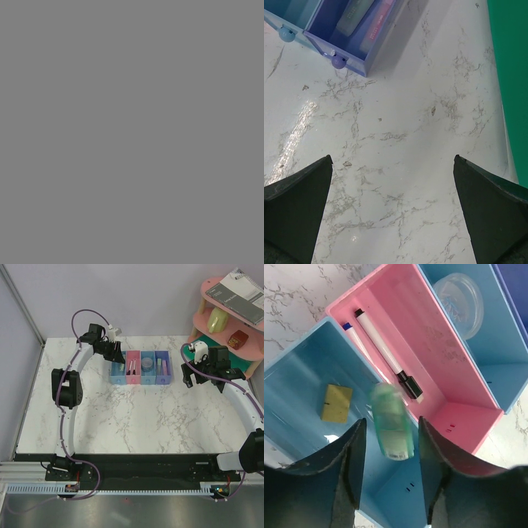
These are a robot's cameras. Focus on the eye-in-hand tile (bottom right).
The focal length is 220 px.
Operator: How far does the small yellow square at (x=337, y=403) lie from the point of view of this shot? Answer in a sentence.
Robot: The camera is separated from the small yellow square at (x=337, y=403) by 18.9 centimeters.
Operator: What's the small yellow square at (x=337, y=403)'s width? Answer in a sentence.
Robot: Edge to edge, the small yellow square at (x=337, y=403) spans 2.3 centimeters.
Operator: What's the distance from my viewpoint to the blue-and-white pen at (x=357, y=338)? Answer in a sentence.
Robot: The blue-and-white pen at (x=357, y=338) has a depth from the camera of 19.8 centimeters.
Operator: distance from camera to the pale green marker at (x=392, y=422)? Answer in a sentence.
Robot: The pale green marker at (x=392, y=422) appears at a camera distance of 13.4 centimeters.
